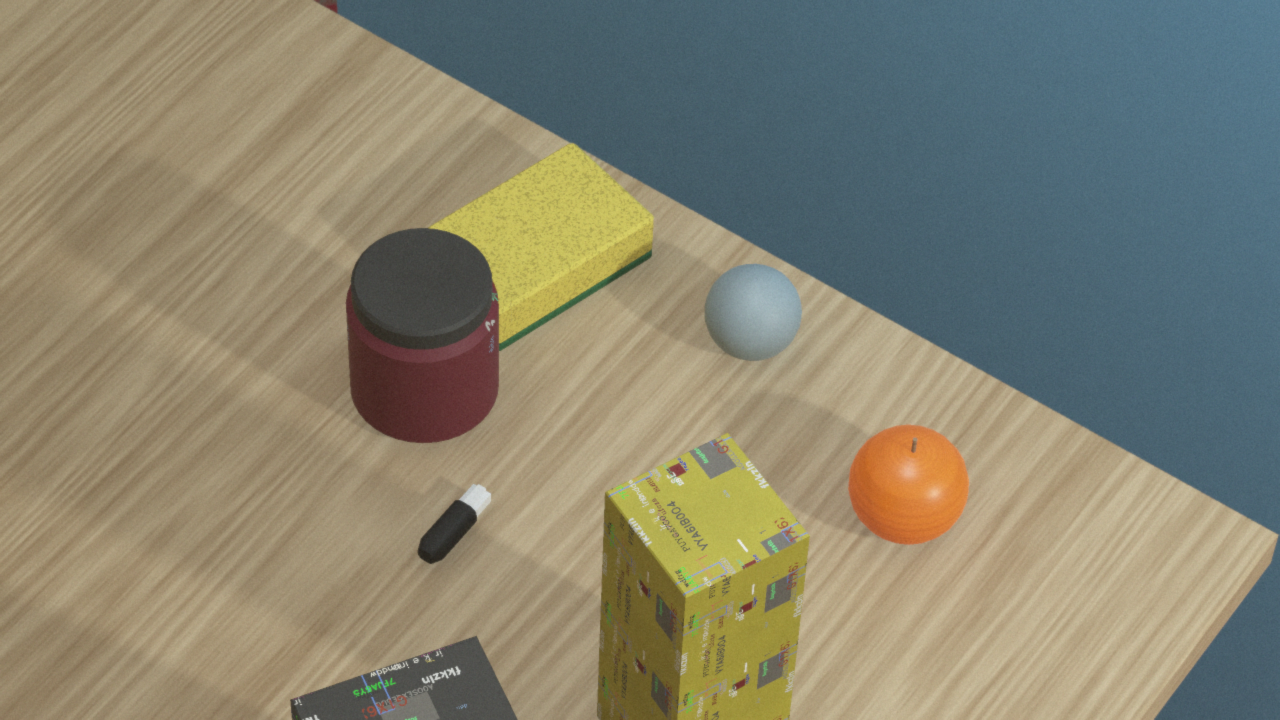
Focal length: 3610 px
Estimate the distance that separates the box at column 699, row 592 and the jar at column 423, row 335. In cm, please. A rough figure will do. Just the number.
29
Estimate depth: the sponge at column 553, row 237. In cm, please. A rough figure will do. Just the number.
201
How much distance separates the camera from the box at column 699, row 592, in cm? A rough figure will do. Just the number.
167
